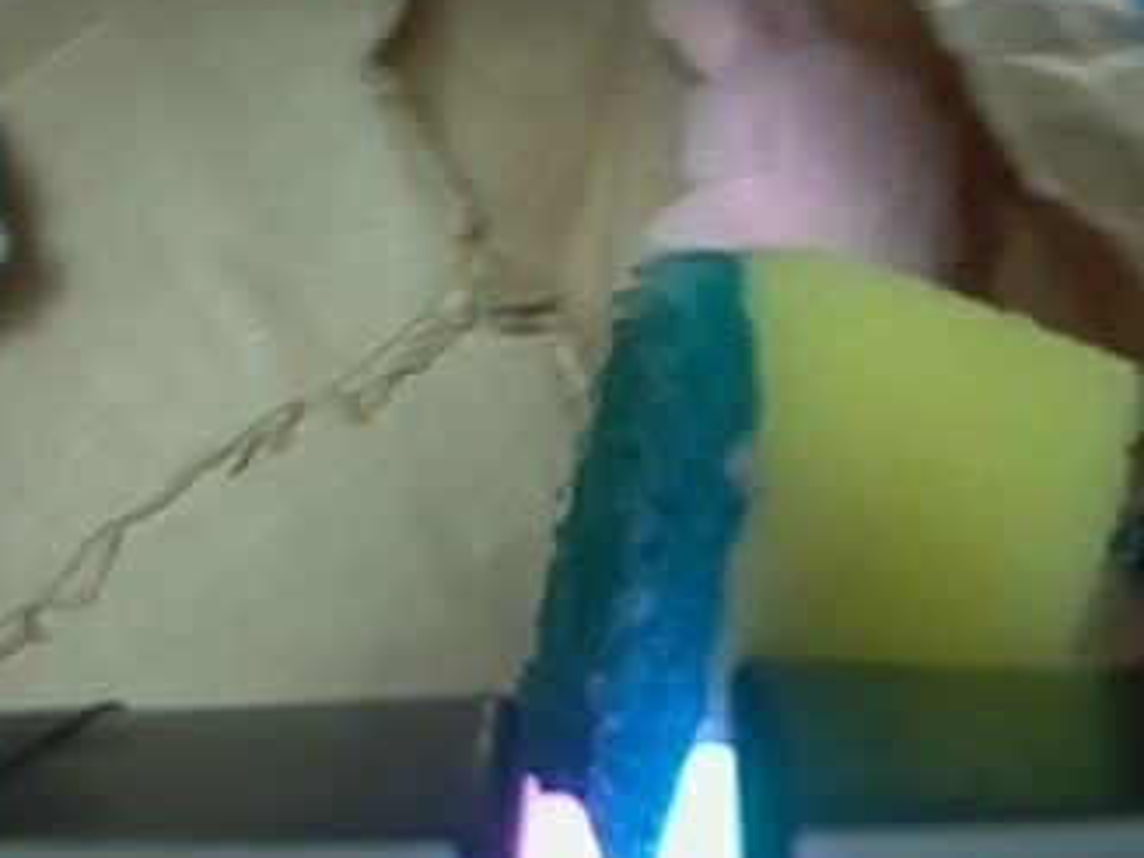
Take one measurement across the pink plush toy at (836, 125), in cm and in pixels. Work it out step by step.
Actual size ≈ 3.8 cm
Edges: (689, 123), (944, 127)
Apparent size = √((944 − 689)² + (127 − 123)²) = 255 px
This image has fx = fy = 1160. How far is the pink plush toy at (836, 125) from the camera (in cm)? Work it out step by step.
Depth = focal length × actual size / apparent size = 1160 × 3.8 / 255 = 17.3 cm
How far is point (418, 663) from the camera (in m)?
0.167
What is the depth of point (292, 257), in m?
0.168
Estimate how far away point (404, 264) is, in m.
0.170
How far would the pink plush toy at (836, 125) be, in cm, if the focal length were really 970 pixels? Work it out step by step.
Depth = focal length × actual size / apparent size = 970 × 3.8 / 255 = 14.5 cm
